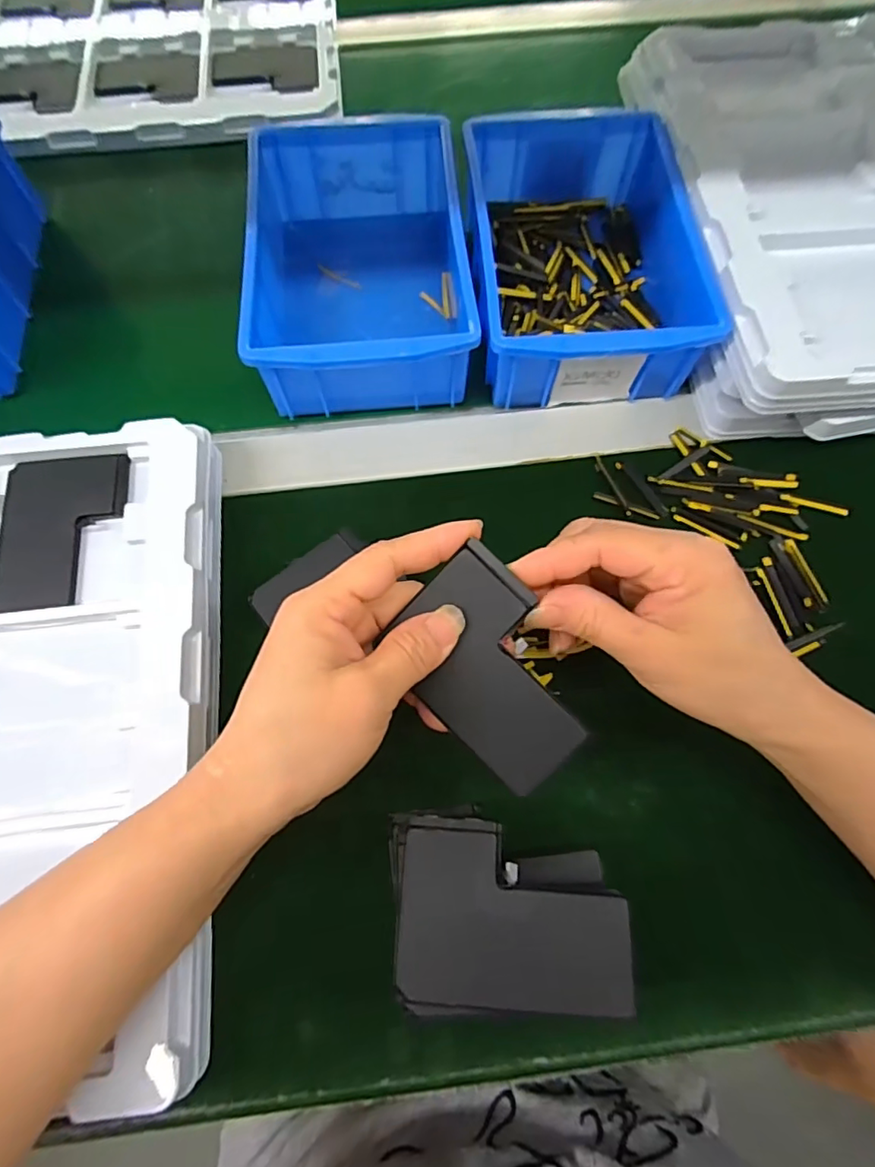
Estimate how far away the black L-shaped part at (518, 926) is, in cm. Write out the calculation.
Edge pixels: (396, 917), (629, 917)
True size ≈ 9.1 cm
Size in pixels = 629 - 396 = 233 px
Focal length ≈ 560 px
Distance = focal length * true size / size in pixels = 560 * 9.1 / 233 = 21.9 cm
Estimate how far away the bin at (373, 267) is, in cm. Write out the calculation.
Edge pixels: (360, 117), (360, 412)
True size ≈ 19.2 cm
Size in pixels = 412 - 117 = 295 px
Distance = focal length * true size / size in pixels = 560 * 19.2 / 295 = 36.4 cm
